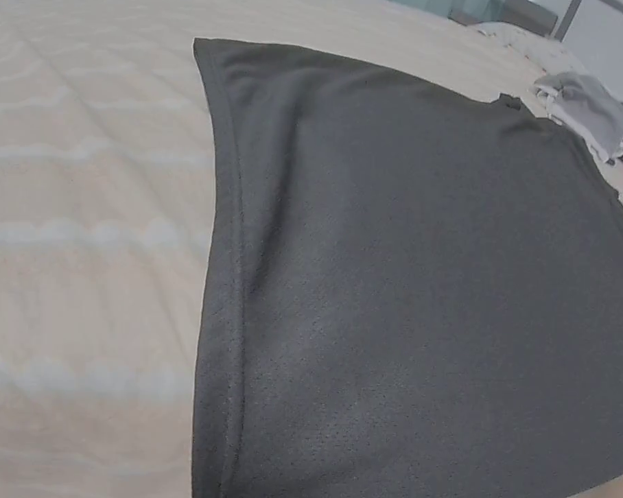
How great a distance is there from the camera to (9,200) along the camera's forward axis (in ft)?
0.511

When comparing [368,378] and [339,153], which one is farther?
[339,153]

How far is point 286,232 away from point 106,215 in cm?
9.5

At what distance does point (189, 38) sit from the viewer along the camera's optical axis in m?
0.398

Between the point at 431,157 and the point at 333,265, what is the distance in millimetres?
159

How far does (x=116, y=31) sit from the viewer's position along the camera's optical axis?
38.9 cm

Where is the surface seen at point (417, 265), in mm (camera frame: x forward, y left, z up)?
(203, -58, -8)

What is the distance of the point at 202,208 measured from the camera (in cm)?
19.3

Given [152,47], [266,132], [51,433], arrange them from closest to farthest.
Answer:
1. [51,433]
2. [266,132]
3. [152,47]

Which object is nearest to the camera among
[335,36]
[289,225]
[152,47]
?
[289,225]

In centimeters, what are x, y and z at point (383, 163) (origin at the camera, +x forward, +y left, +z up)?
(26.2, -5.1, 6.0)

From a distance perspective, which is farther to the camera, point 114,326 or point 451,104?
point 451,104

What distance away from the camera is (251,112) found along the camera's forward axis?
10.76 inches

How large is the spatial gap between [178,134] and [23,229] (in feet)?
0.418

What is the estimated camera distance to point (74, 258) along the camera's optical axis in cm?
14.5

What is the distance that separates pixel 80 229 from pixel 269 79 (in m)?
0.231

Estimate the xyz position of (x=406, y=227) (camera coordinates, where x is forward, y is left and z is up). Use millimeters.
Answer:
(221, -56, 14)

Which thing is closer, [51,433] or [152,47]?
[51,433]

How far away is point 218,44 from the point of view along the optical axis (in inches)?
14.05

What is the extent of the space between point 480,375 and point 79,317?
0.191m

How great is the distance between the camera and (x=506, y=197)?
29.4 centimetres

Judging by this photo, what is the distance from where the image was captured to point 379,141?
28.5cm

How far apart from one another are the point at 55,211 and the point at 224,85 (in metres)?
0.193
